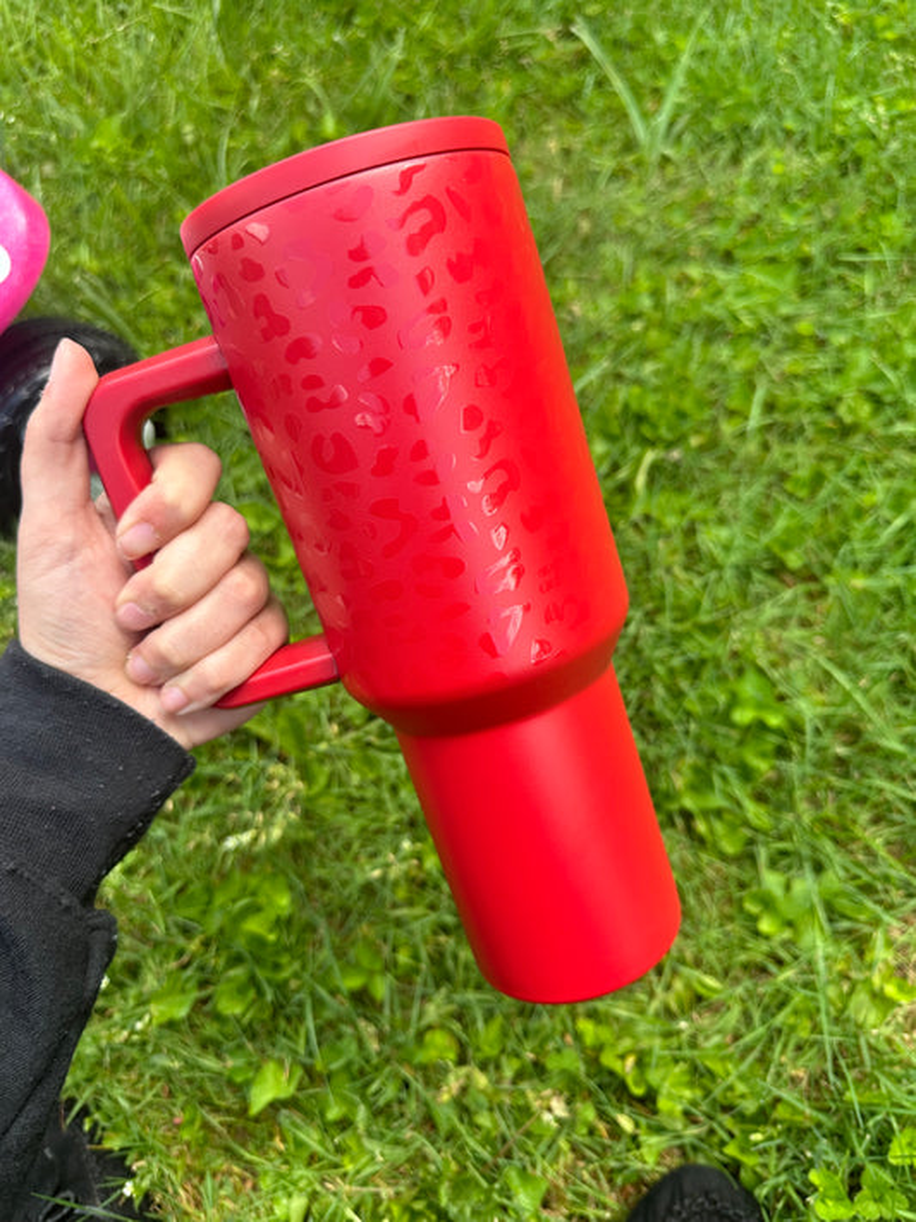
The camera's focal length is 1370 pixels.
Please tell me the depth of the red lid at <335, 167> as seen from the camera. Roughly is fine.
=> 39 centimeters.
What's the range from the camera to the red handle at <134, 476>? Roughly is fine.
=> 45 centimeters.
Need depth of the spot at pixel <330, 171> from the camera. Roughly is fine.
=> 39 centimeters.
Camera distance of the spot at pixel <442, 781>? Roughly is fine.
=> 47 centimeters.
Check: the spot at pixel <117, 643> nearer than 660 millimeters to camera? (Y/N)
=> Y.
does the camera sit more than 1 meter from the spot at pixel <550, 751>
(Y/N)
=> N.
